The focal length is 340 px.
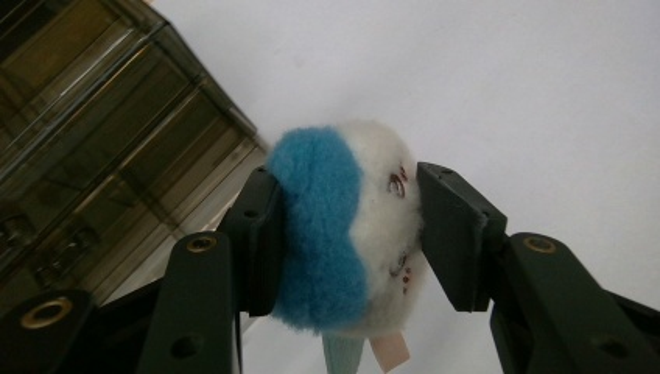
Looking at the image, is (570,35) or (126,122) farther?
(570,35)

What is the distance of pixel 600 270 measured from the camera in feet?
0.569

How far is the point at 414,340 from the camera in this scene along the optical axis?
0.177 m

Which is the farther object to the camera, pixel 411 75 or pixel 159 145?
pixel 411 75

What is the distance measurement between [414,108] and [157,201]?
0.561 ft

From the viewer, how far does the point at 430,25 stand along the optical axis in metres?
0.223

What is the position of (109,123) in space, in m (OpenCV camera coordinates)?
(-0.091, -0.026, 0.140)

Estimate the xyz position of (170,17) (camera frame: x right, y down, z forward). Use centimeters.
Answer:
(-12.0, -12.8, 25.3)

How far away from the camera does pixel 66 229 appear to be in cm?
15.8

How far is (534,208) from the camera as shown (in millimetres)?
185

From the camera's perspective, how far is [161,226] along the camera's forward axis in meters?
0.210

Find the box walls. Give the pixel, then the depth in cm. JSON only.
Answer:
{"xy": [100, 147], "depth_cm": 14.4}

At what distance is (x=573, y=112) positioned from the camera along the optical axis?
196 millimetres

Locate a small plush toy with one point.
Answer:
[347, 237]

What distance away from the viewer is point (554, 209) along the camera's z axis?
0.184 m

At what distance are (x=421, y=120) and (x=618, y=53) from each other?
125mm

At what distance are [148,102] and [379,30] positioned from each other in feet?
0.509

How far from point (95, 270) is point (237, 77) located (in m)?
0.154

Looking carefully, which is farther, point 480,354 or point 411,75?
point 411,75
